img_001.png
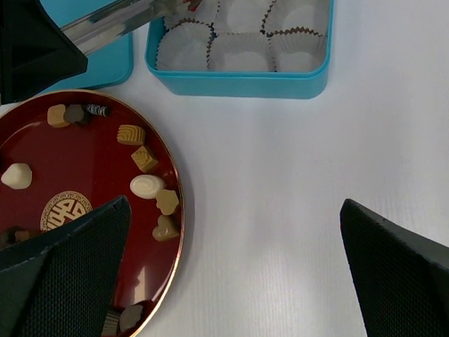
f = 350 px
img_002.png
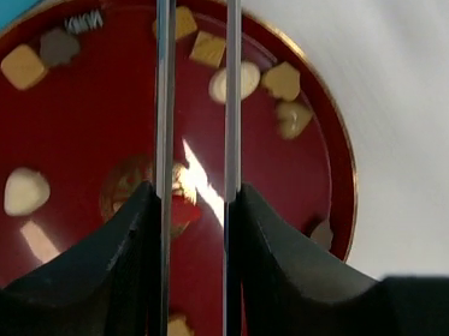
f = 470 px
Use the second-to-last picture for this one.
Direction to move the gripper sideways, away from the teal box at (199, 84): right.
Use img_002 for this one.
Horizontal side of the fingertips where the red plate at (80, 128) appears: left
